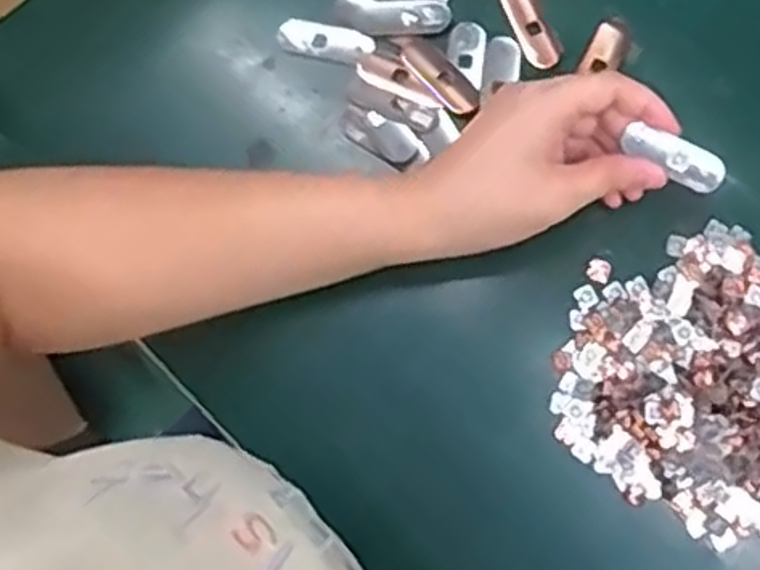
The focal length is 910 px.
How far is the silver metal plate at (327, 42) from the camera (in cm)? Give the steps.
Edge pixels: (277, 32), (375, 51)
Actual span ≈ 5.3 cm
Span in pixels = √((375 − 277)² + (51 − 32)²) = 100 px
Depth = focal length × actual span ÷ span in pixels = 910 × 5.3 ÷ 100 = 48.2 cm
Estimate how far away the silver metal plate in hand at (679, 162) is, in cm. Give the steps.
Edge pixels: (622, 131), (723, 182)
Actual span ≈ 5.3 cm
Span in pixels = √((723 − 622)² + (182 − 131)²) = 113 px
Depth = focal length × actual span ÷ span in pixels = 910 × 5.3 ÷ 113 = 42.7 cm
